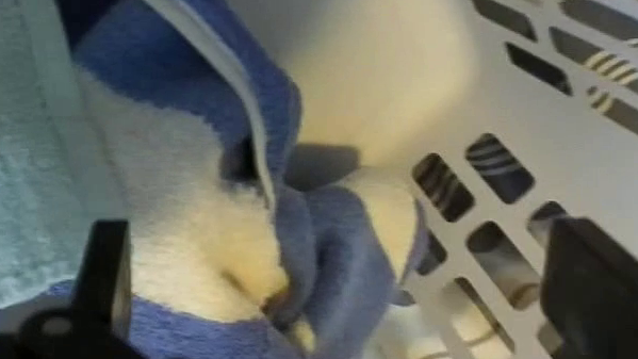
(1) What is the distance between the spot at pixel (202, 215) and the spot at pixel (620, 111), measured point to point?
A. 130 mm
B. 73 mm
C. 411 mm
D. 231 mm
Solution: D
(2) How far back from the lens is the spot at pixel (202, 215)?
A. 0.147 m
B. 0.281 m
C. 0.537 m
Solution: B
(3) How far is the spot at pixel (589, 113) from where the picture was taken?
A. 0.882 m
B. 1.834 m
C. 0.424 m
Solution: C
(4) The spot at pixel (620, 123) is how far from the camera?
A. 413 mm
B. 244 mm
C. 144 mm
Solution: A
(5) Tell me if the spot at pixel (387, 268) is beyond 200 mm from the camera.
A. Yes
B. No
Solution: A
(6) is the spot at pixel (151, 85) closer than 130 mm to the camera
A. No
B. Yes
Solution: A
